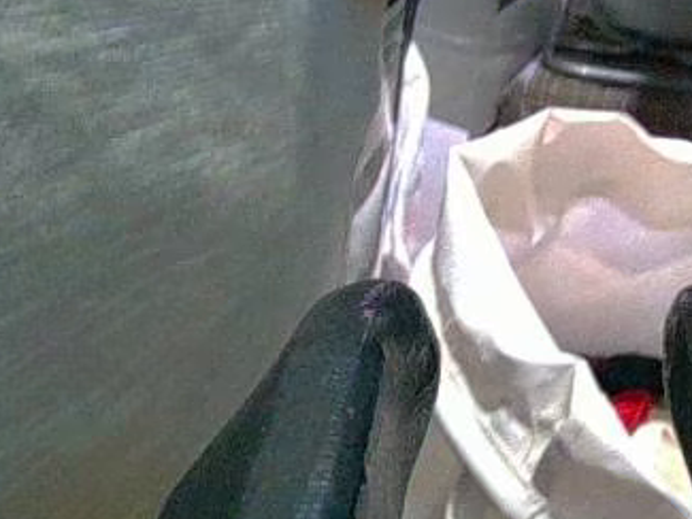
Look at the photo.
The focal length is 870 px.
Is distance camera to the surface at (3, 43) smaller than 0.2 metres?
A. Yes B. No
A.
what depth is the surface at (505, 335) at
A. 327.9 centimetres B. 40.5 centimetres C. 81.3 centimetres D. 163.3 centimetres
B.
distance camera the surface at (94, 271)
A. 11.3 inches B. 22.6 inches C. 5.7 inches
C.
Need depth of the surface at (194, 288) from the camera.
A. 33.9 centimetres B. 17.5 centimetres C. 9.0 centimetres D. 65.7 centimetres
B.
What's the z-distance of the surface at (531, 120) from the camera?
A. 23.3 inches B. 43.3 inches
A.
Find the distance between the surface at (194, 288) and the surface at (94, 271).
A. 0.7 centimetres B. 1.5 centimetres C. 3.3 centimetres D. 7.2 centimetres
C.
